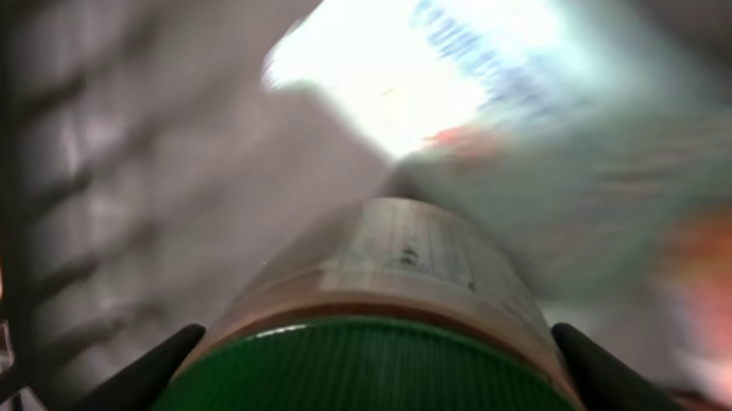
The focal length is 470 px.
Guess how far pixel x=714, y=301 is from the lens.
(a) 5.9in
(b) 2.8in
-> (a) 5.9in
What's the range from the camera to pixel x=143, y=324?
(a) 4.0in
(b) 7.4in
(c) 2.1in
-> (b) 7.4in
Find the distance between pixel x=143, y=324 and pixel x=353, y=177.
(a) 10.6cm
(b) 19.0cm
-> (a) 10.6cm
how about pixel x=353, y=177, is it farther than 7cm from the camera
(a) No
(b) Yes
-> (b) Yes
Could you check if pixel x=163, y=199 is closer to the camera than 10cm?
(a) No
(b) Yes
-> (a) No
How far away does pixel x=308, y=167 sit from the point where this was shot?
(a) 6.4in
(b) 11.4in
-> (a) 6.4in
